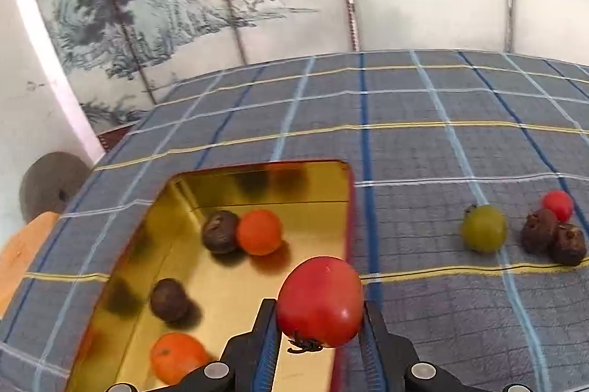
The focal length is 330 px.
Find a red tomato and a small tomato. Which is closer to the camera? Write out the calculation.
Red tomato: pixel (319, 302), depth ~ 9.9 cm
Small tomato: pixel (558, 204), depth ~ 22.3 cm
Compare the depths: 9.9 < 22.3
Closer to the camera: red tomato
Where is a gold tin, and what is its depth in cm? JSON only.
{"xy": [190, 204], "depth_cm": 31.2}
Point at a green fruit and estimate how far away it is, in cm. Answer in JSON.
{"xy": [483, 229], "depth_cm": 21.8}
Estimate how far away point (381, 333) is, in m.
0.09
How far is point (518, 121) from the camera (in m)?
0.36
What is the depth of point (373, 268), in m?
0.24
